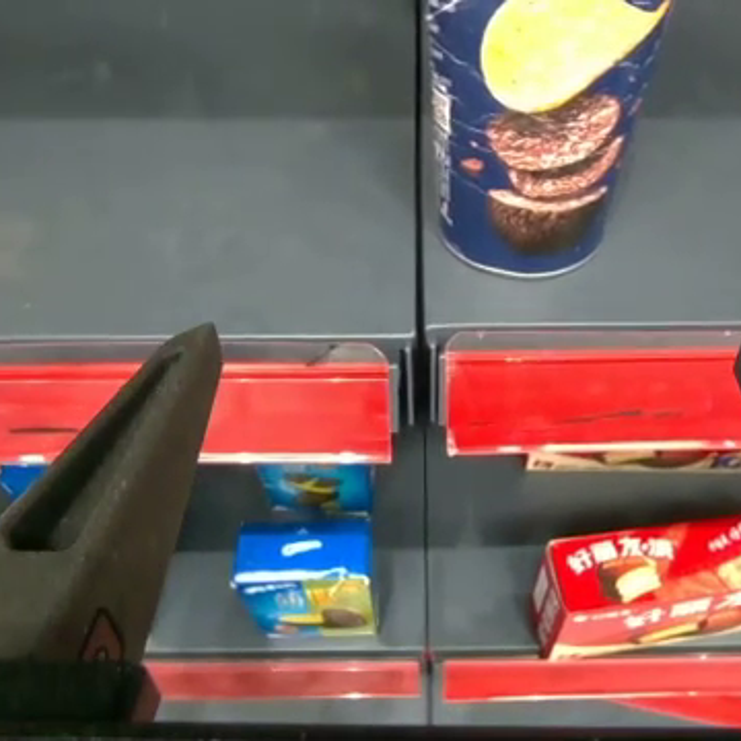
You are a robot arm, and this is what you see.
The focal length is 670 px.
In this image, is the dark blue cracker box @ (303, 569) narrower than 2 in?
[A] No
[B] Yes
[A] No

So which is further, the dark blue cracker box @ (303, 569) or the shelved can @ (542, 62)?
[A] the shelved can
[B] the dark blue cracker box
[B] the dark blue cracker box

